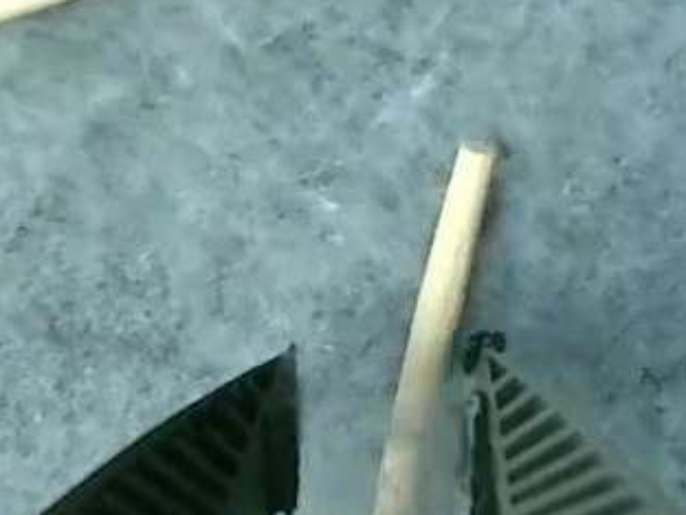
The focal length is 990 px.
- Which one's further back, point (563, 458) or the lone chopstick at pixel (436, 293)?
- The lone chopstick at pixel (436, 293)
